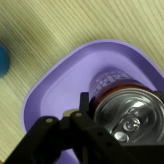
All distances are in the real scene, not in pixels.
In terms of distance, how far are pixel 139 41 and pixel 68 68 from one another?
0.311ft

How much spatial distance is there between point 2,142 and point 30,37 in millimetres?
164

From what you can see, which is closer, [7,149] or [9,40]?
[9,40]

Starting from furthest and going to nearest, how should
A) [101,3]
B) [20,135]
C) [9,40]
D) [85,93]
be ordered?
1. [20,135]
2. [9,40]
3. [101,3]
4. [85,93]

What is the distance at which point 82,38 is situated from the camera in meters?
0.234

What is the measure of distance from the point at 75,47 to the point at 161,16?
0.360 ft

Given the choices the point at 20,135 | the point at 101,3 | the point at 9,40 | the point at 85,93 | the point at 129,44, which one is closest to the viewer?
the point at 85,93

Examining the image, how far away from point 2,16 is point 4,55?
0.050 m

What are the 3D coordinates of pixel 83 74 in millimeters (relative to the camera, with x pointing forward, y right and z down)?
(243, 2, -10)

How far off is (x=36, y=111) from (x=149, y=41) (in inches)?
6.77

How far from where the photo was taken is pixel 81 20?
229 millimetres

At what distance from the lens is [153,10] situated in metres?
0.216

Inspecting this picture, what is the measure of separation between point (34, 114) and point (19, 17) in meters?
0.127

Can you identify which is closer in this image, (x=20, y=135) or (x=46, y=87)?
(x=46, y=87)

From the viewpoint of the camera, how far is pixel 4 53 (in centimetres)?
24.2

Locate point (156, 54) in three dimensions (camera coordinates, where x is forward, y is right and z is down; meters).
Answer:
(0.228, 0.093, -0.034)

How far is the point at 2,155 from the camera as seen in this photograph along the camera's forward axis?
0.293m

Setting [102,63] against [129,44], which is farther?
[102,63]

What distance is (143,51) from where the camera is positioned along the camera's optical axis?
0.229 metres

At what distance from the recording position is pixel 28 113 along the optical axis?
9.54 inches

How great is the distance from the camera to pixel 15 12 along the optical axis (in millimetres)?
237

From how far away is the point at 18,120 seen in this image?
0.900ft

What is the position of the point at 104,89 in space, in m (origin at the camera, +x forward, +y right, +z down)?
(0.149, 0.018, 0.006)
